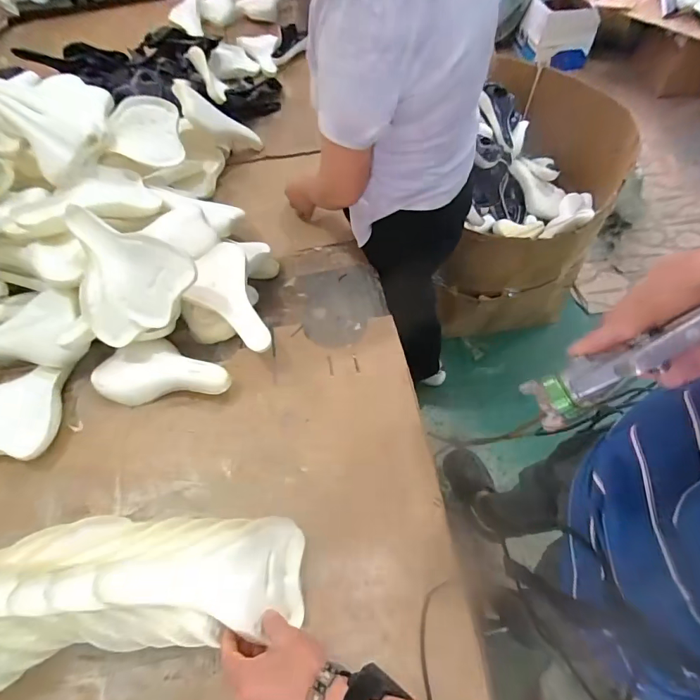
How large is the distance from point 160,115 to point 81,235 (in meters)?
0.378

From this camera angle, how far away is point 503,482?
1348 mm

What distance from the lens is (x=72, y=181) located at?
0.817 meters

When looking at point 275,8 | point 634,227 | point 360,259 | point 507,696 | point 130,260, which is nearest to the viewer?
point 130,260

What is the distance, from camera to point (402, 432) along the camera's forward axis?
27.14 inches

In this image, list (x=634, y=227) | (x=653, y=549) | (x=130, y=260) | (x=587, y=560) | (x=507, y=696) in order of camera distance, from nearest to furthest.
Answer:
(x=653, y=549) < (x=587, y=560) < (x=130, y=260) < (x=507, y=696) < (x=634, y=227)

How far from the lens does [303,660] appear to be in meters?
0.413

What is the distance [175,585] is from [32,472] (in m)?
0.362

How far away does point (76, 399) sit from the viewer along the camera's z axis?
2.366ft

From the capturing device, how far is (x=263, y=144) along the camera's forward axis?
115.1 centimetres

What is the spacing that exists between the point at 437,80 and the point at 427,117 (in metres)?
0.053

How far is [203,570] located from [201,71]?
4.305ft

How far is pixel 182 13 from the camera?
1568 millimetres

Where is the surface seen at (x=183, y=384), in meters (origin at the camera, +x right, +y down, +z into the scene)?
(-0.276, 0.058, 0.685)

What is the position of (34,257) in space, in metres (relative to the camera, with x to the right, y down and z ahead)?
(-0.591, -0.174, 0.776)

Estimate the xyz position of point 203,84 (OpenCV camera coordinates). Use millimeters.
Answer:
(-420, -761, 1185)

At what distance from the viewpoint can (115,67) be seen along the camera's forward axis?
122.7 cm

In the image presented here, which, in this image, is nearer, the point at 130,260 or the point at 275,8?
the point at 130,260

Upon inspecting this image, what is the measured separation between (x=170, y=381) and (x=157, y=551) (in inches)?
10.70

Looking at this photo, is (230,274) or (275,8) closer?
(230,274)

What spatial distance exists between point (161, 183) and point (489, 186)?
88.8 cm

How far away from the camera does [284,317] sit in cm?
83.6

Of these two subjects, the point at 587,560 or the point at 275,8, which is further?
the point at 275,8
